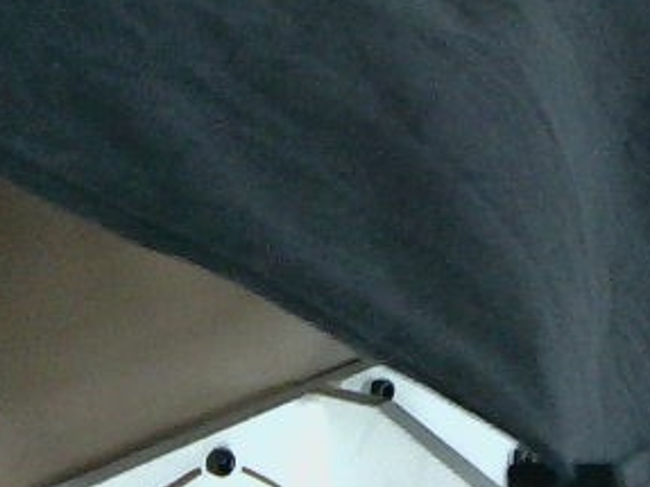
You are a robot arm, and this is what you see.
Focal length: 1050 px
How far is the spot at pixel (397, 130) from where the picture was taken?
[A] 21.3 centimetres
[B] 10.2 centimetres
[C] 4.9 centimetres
A
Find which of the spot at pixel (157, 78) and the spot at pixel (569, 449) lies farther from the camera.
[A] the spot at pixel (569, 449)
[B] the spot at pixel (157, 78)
B
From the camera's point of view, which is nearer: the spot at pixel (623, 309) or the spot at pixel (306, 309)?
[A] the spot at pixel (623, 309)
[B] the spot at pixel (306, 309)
B
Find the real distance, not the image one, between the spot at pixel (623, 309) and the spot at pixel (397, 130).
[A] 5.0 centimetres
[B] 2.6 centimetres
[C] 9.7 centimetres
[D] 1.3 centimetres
C
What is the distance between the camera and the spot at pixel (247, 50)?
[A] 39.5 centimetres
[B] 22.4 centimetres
B
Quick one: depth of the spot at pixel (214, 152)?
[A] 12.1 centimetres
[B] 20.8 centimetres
B
